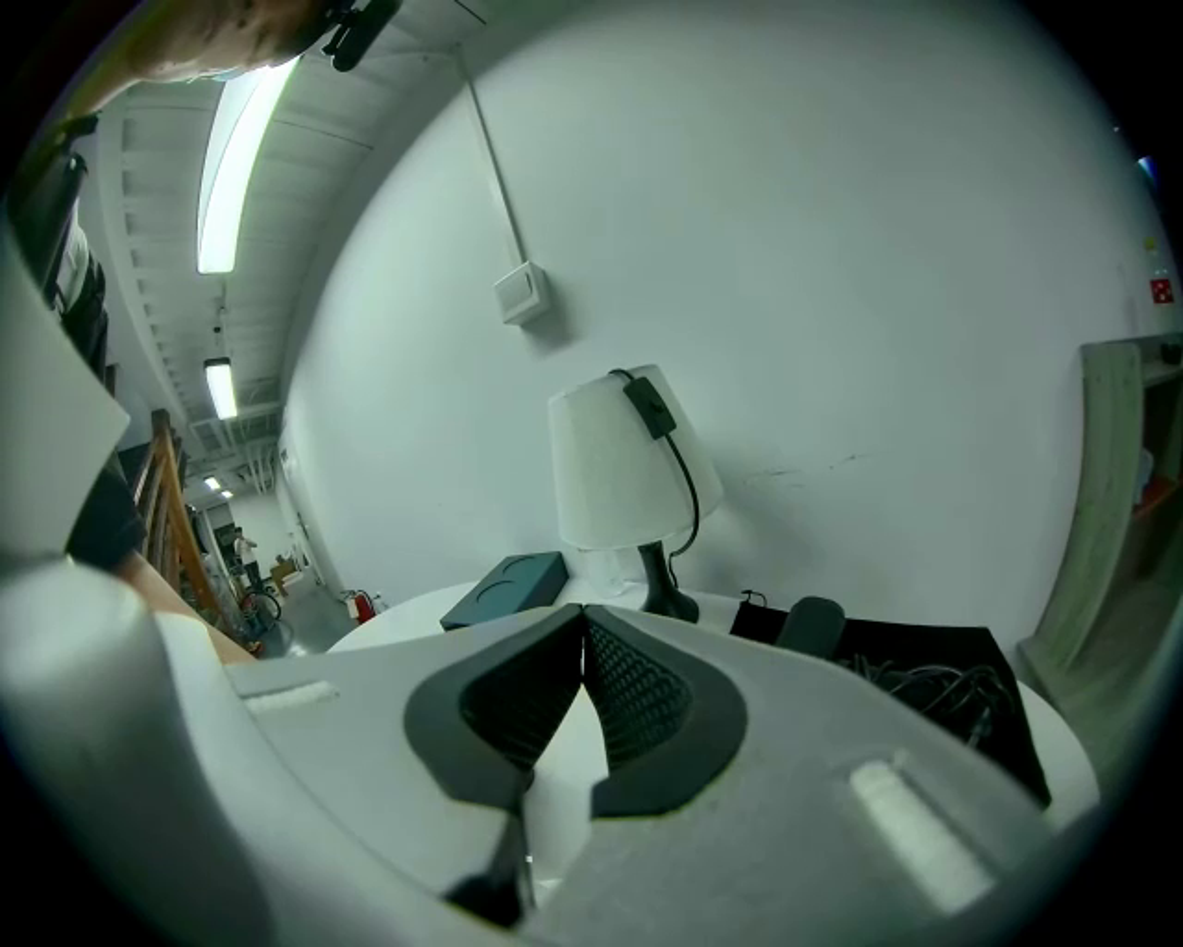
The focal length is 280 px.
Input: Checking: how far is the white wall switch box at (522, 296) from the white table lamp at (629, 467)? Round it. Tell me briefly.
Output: Just about 38 centimeters.
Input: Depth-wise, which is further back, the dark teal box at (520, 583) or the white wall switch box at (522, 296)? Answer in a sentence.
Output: The dark teal box sits farther back.
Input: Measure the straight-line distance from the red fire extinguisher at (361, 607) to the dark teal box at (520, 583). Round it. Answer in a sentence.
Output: They're about 199 centimeters apart.
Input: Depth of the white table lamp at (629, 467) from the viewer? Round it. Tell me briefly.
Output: 27 centimeters.
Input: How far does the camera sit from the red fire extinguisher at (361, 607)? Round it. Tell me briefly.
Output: Maybe 156 centimeters.
